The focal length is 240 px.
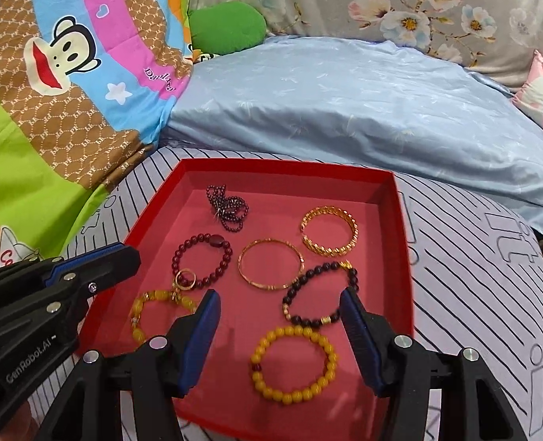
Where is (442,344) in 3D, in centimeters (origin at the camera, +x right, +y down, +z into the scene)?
(14.4, 10.3, 15.0)

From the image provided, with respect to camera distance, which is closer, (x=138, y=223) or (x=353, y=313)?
(x=353, y=313)

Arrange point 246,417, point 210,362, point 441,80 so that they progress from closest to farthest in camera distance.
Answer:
1. point 246,417
2. point 210,362
3. point 441,80

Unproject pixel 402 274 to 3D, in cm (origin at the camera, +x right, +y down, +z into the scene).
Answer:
(9.8, 4.0, 16.0)

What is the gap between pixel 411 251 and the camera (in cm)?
21.5

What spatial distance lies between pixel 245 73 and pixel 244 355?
1.983 feet

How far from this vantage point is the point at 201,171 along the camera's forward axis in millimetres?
282

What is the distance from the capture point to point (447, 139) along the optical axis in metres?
0.309

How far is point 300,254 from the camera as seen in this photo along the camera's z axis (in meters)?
0.226

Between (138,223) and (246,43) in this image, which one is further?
(246,43)

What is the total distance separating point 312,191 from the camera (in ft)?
0.879

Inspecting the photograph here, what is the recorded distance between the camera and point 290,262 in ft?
0.733

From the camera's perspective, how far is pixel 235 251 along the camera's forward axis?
0.782 feet

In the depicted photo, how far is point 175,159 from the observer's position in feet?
1.204

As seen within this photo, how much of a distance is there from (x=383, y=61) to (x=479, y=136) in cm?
47.7

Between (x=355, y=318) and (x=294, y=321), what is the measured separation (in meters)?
0.100

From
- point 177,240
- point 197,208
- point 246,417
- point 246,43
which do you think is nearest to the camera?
point 246,417

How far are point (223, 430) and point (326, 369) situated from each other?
0.087m

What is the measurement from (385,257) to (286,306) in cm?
10.2

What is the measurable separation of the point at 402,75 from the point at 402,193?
0.497m

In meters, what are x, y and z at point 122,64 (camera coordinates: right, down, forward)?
(-0.346, -0.365, 0.402)

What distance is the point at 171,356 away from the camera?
0.229 ft

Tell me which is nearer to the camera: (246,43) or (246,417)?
(246,417)
